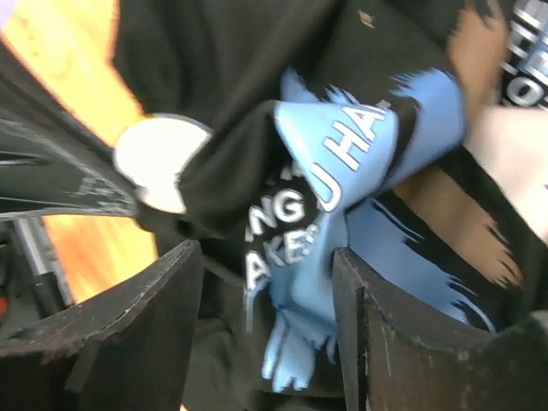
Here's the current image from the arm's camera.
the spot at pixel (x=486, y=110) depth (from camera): 16.8 centimeters
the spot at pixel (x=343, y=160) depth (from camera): 13.8 centimeters
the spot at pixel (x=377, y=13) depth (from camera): 16.6 centimeters
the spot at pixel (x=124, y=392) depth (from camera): 7.7 centimeters
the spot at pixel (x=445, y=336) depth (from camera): 6.9 centimeters
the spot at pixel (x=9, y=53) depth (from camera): 14.7 centimeters
